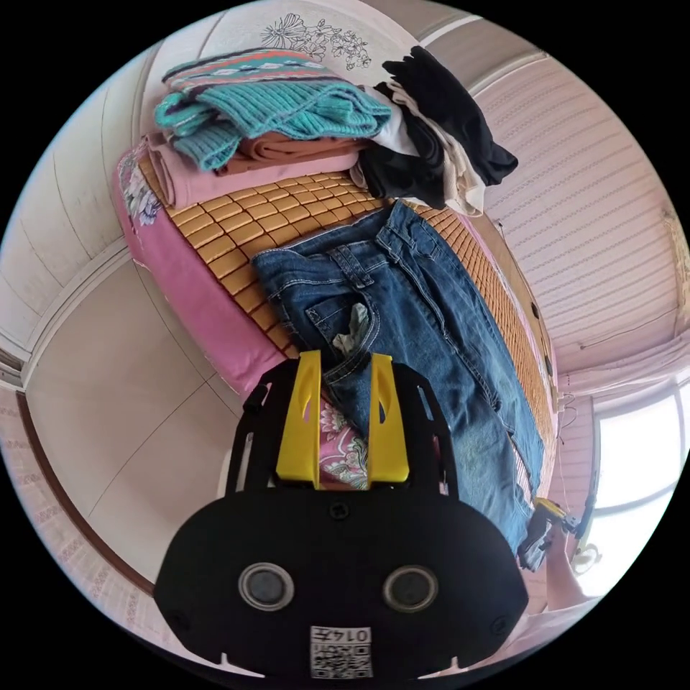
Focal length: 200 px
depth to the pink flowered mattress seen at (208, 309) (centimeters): 18
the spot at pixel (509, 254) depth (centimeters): 118
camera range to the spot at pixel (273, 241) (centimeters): 21
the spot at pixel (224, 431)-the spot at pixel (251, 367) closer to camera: spot at pixel (251, 367)
